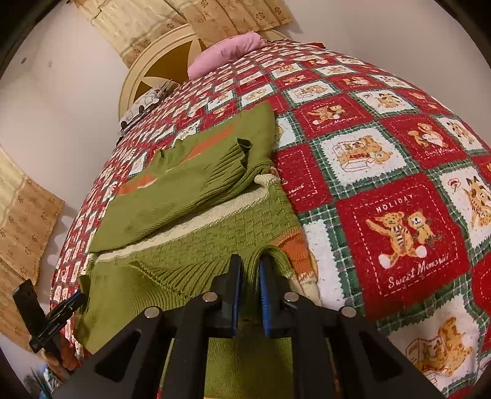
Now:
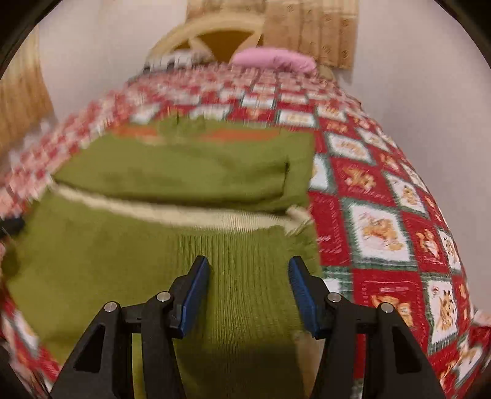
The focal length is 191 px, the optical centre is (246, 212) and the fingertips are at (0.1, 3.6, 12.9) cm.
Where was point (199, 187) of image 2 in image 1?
[187, 200]
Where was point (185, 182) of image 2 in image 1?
[177, 202]
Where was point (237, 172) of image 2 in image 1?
[210, 173]
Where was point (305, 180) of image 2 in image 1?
[265, 146]
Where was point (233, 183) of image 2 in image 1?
[209, 183]
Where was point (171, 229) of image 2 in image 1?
[179, 241]
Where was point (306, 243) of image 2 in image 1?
[275, 200]
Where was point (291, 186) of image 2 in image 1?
[252, 159]
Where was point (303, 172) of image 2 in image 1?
[262, 140]
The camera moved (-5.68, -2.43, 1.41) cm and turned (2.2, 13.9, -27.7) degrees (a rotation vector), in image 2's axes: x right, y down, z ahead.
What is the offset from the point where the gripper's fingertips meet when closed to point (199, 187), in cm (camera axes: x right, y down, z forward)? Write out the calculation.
Match in image 1: (187, 200)
Lens distortion: small
With the camera's turn undone = (187, 200) rotated by (-2.2, -13.9, 27.7) degrees = (146, 166)
Parallax in x = 146 - 199 = -53 px
Pixels from centre = 146 - 246 = -100 px
Depth = (focal length * move right - pixels from centre * move ahead) / parallax = (191 * (-5.68) - (-100) * 1.41) / (-53) = (-1084.88 - (-141)) / (-53) = -943.88 / (-53) = 17.8 cm
Right of the camera ~ -4.6 cm
Down from the camera ~ -2.4 cm
Offset = (right, down, depth) - fingertips = (-4.6, -2.4, 17.8) - (0.1, 3.6, 12.9) = (-4.7, -6.0, 4.9) cm
Between the fingers? no
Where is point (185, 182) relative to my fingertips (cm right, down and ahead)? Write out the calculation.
Match in image 1: (177, 202)
Lens distortion: small
With the camera's turn undone = (177, 202) rotated by (-2.2, -13.9, 27.7) degrees = (134, 162)
Parallax in x = 134 - 185 = -51 px
Pixels from centre = 134 - 246 = -112 px
Depth = (focal length * move right - pixels from centre * move ahead) / parallax = (191 * (-5.68) - (-112) * 1.41) / (-51) = (-1084.88 - (-157.92)) / (-51) = -926.96 / (-51) = 18.2 cm
Right of the camera ~ -6.1 cm
Down from the camera ~ -3.0 cm
Offset = (right, down, depth) - fingertips = (-6.1, -3.0, 18.2) - (0.1, 3.6, 12.9) = (-6.2, -6.6, 5.3) cm
Between the fingers? no
